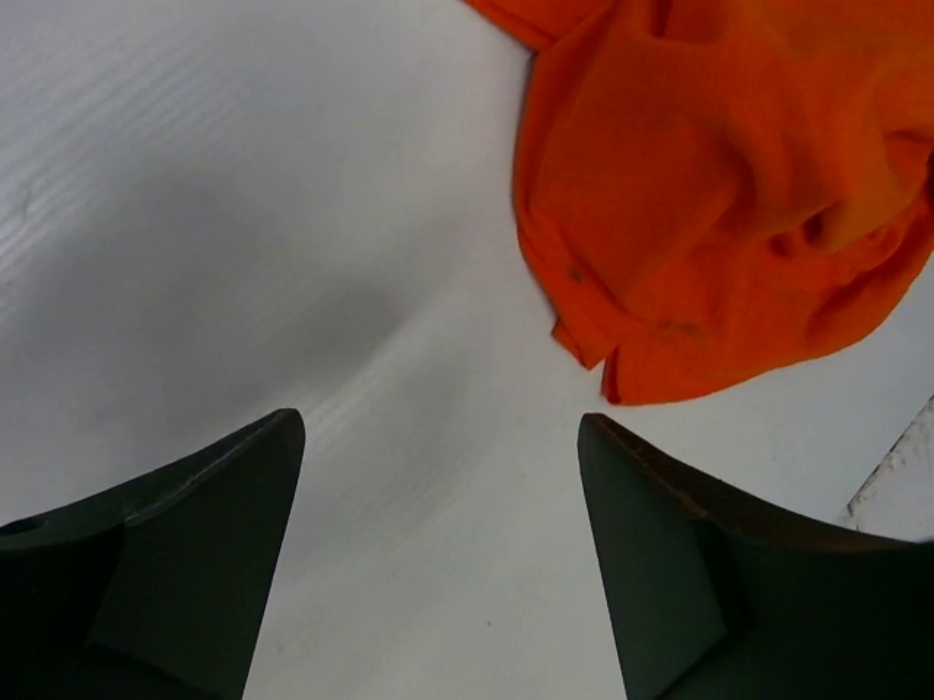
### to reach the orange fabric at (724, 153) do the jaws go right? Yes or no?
Yes.

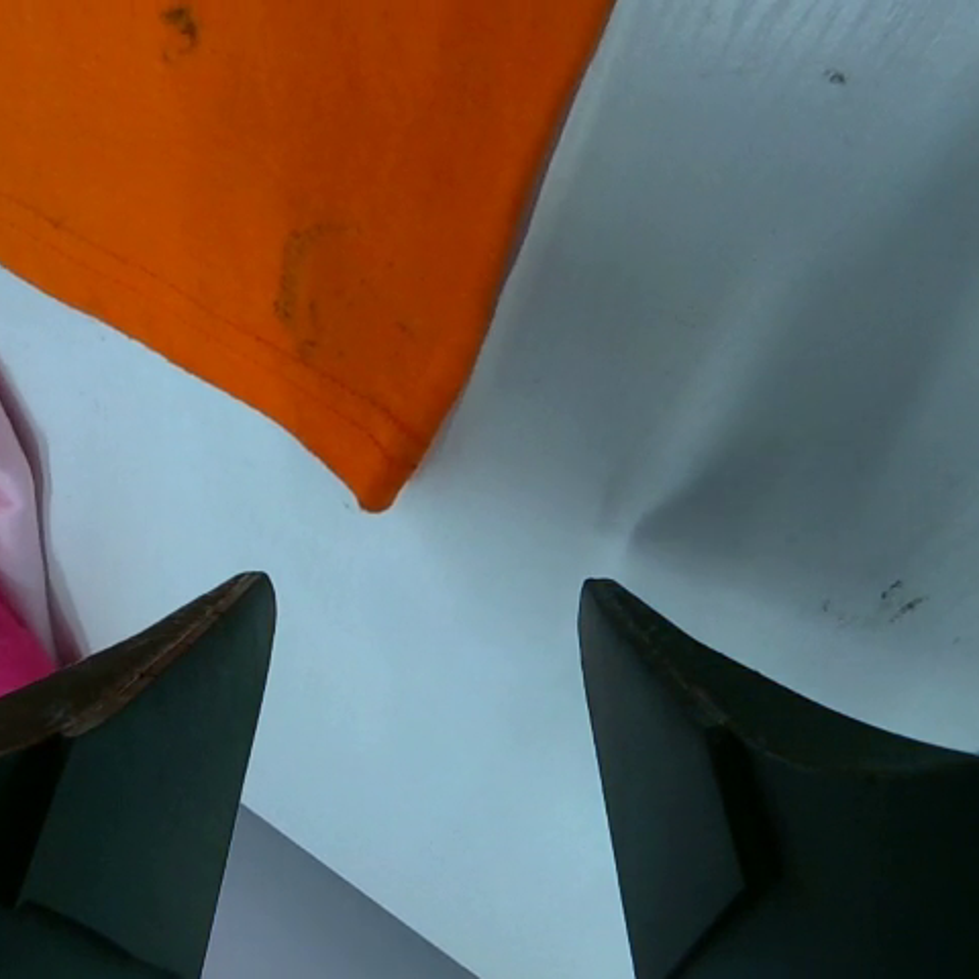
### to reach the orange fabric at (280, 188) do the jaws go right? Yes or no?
No.

